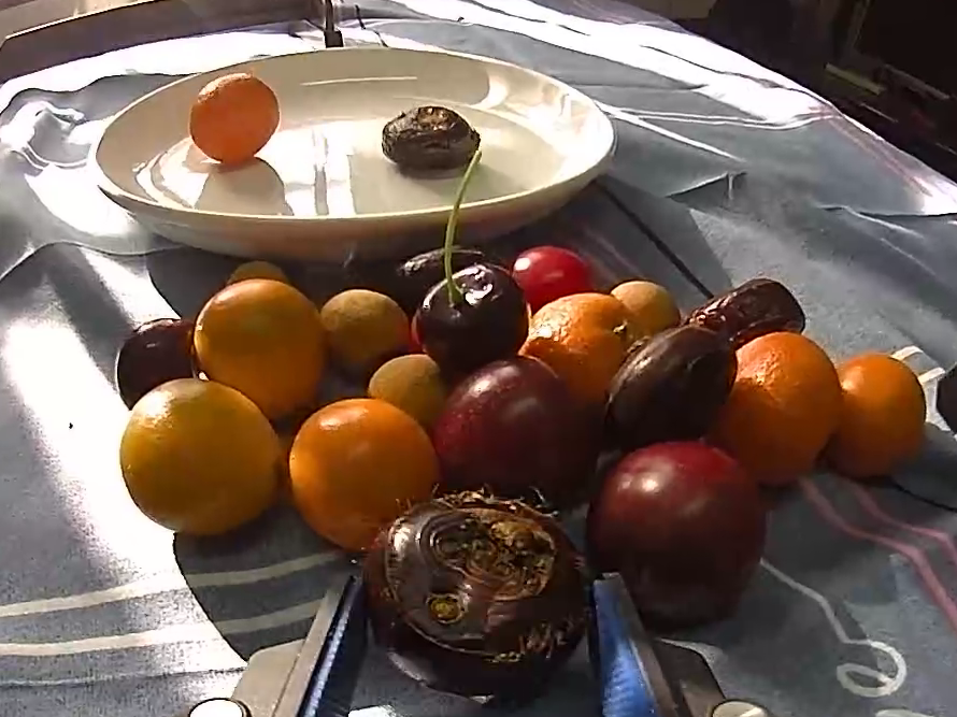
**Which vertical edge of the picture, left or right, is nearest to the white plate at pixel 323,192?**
left

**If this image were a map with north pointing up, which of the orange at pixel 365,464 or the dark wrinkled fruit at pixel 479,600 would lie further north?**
the orange

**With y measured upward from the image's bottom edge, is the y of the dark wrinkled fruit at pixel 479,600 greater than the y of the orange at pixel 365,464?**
no

